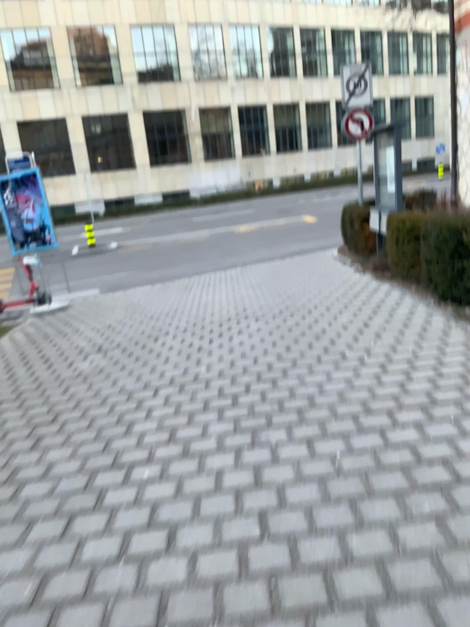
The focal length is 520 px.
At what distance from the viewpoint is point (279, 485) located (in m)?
2.52

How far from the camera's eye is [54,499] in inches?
106

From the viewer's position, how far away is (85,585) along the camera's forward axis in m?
2.01

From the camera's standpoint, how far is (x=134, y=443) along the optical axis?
3197mm

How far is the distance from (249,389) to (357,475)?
138 centimetres

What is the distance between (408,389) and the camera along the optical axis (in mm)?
3426

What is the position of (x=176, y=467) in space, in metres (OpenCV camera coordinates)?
(-0.31, 0.87, 2.82)

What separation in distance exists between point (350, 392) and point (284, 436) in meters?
0.72

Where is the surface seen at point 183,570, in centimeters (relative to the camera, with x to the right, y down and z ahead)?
(-19, 101, 201)

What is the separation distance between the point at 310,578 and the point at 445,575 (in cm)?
47

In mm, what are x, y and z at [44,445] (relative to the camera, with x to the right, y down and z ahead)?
(-1224, 897, 3373)

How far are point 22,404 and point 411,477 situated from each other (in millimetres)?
3117

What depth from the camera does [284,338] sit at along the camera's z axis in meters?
4.91

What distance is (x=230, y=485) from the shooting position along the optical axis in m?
2.58

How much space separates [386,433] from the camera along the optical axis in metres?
2.87

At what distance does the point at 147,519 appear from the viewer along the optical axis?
2.39 meters

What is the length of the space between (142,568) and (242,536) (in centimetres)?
42

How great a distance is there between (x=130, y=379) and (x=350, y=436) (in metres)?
2.17
